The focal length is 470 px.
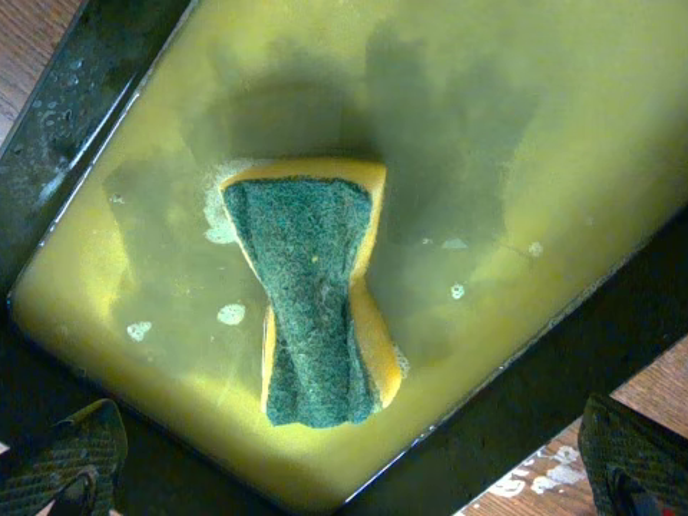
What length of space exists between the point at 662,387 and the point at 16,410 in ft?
0.844

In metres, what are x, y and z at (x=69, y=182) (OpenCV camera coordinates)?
(-0.099, -0.027, 0.169)

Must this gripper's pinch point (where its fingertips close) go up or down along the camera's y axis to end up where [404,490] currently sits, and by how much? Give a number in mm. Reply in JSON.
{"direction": "down", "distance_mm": 63}

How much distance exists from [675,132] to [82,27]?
18.4 cm

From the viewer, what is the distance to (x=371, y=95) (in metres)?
0.157

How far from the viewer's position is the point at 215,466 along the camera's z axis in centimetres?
21.2

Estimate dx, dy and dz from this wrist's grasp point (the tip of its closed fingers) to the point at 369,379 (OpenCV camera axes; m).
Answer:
(0.007, 0.007, 0.061)

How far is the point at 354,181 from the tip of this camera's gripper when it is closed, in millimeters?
70

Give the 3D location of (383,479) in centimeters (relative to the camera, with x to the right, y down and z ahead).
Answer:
(1.8, 9.9, 20.6)

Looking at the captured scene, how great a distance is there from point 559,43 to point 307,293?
11.4 centimetres

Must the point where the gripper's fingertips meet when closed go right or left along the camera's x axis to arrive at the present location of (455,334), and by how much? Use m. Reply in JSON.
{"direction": "right", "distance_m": 0.043}

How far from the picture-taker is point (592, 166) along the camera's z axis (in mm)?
160

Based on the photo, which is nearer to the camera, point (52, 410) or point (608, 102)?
point (608, 102)

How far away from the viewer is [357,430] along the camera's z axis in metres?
0.203

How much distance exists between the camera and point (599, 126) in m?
0.155

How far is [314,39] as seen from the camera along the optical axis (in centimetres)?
15.2

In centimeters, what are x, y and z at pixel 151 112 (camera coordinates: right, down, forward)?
(-6.7, -5.0, 16.3)

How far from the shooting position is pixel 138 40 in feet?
0.471

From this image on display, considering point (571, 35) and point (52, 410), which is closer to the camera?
point (571, 35)

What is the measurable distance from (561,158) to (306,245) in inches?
3.70

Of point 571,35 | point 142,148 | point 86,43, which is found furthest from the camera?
point 142,148

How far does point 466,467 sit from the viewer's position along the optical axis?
0.566 feet

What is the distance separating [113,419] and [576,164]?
0.157 meters

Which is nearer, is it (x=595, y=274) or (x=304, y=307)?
(x=304, y=307)

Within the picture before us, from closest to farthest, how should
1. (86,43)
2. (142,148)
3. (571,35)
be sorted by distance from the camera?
(86,43), (571,35), (142,148)

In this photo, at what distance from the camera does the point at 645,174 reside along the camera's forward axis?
15.9cm

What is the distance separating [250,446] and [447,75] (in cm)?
17.4
